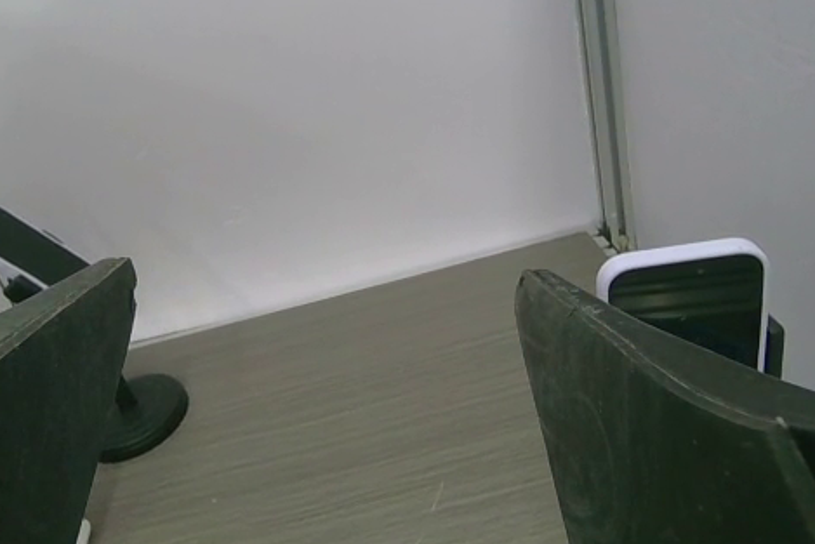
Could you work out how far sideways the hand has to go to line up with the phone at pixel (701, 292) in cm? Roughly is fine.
The off-center distance of the phone at pixel (701, 292) from the gripper centerline is 17 cm right.
